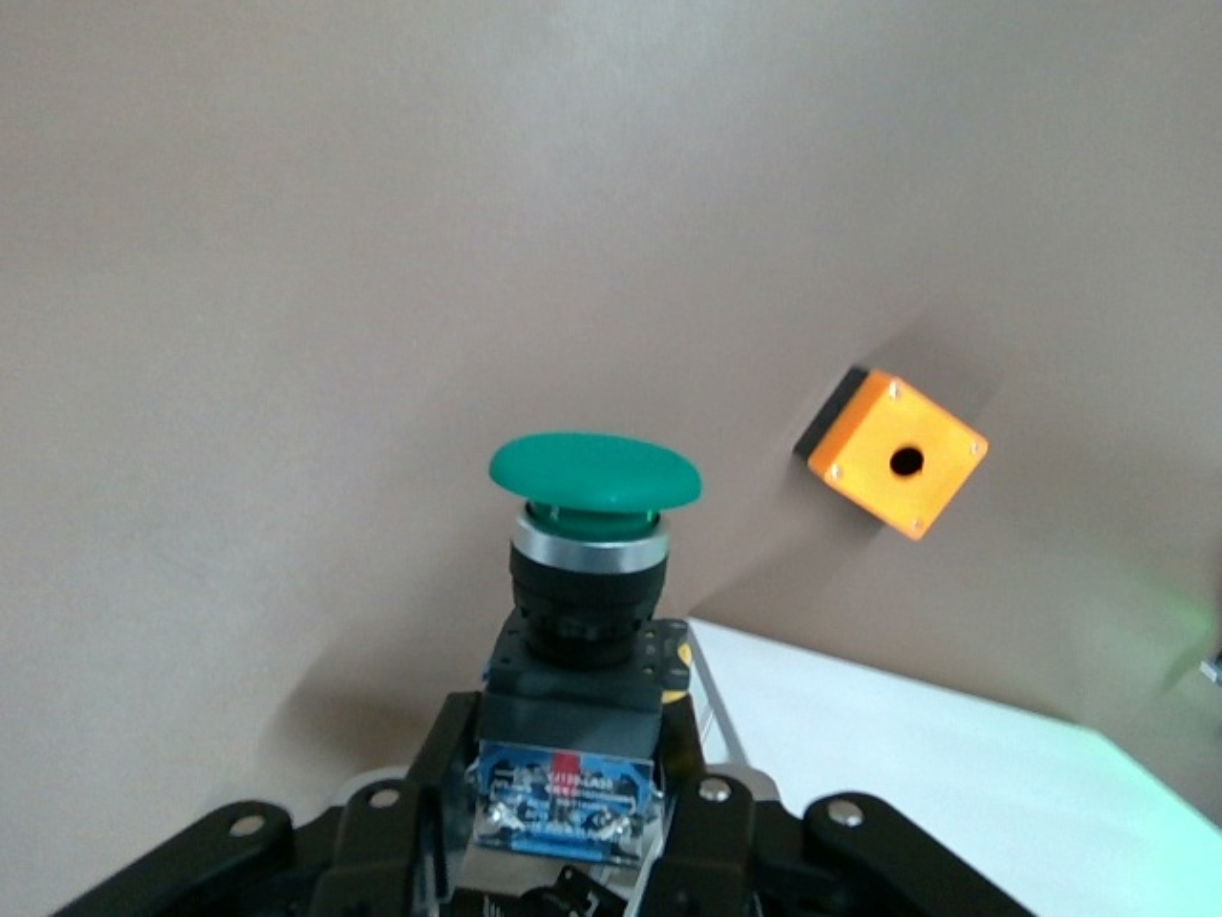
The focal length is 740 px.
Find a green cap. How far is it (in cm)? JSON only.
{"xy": [590, 476], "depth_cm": 13.4}
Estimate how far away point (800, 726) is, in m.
0.426
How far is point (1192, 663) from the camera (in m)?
0.574
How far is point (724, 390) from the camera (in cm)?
48.5
